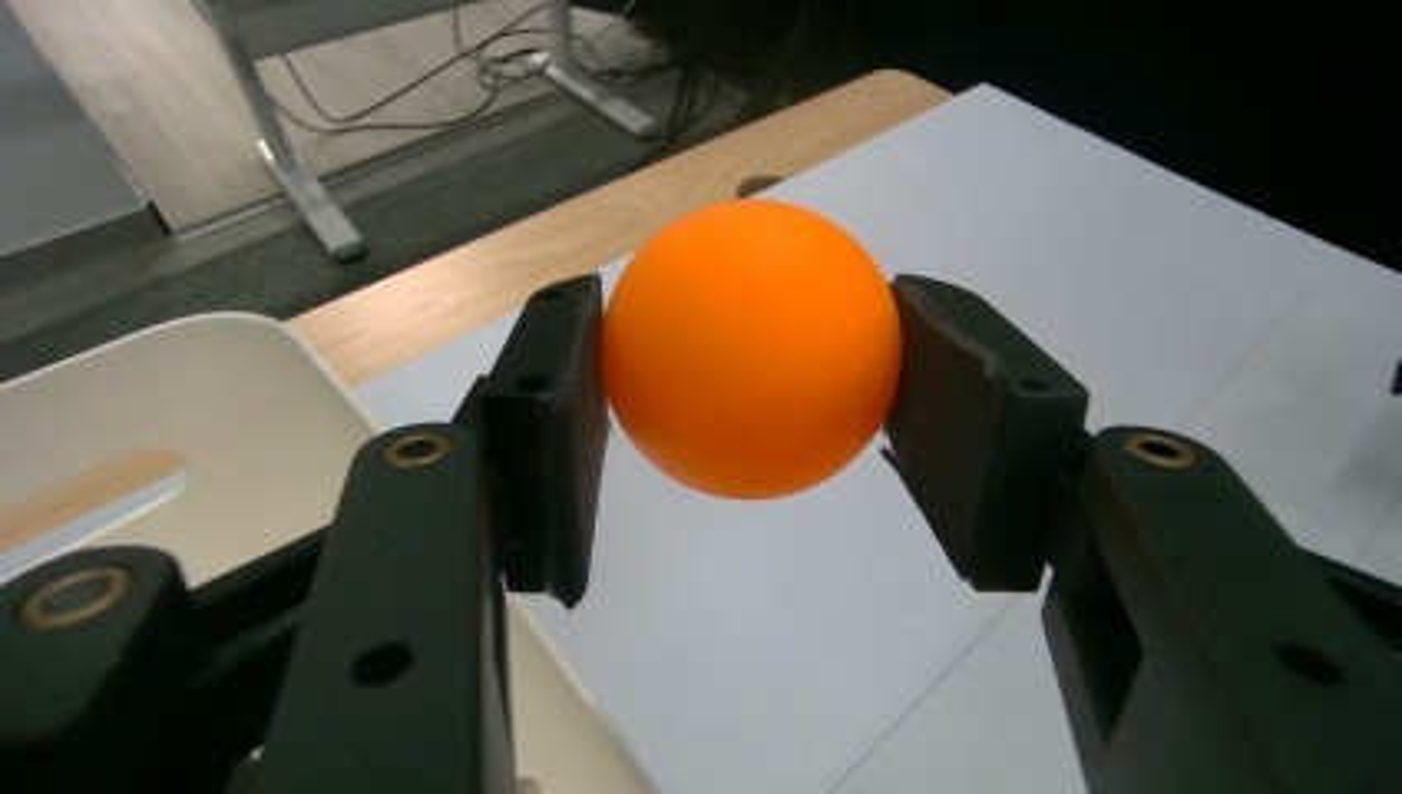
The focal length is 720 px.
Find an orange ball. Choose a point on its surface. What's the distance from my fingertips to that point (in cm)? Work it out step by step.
Where the fingertips would meet: at (732, 366), depth: about 10.8 cm
Orange ball: at (752, 322), depth: about 9.3 cm
Ahead = object depth - fingertip depth = 9.3 - 10.8 = -1.5 cm
Right of the fingertips: about 0.2 cm
Down from the fingertips: about -0.5 cm
Straight-line distance = sqrt(ahead^2 + right^2 + down^2) = sqrt((-1.5)^2 + 0.2^2 + (-0.5)^2) = 1.6 cm
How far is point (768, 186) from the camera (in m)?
0.562
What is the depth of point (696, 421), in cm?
9.7
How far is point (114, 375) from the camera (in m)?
0.206
